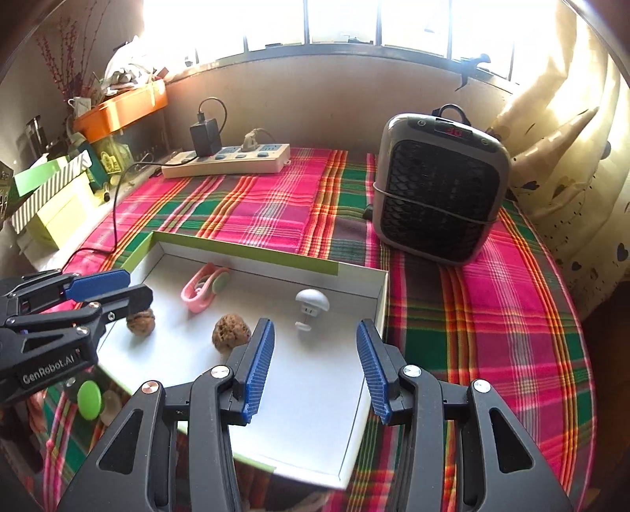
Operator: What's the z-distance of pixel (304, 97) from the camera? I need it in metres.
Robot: About 0.405 m
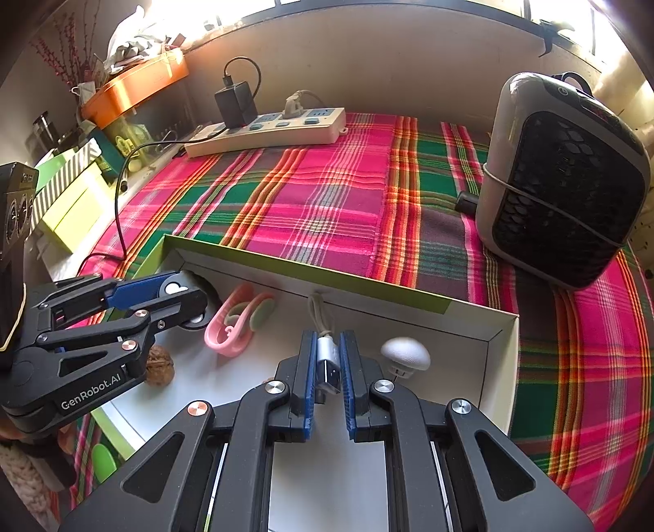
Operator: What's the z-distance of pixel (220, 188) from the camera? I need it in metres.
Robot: About 0.258 m
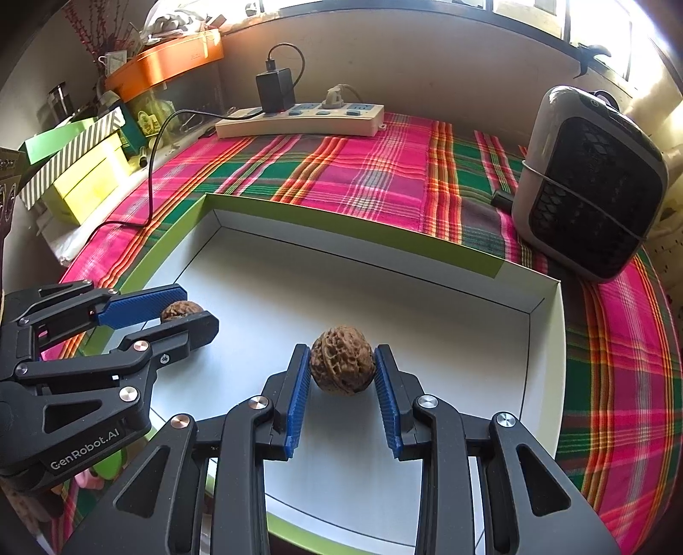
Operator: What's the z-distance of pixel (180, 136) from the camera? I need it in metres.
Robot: About 0.390 m
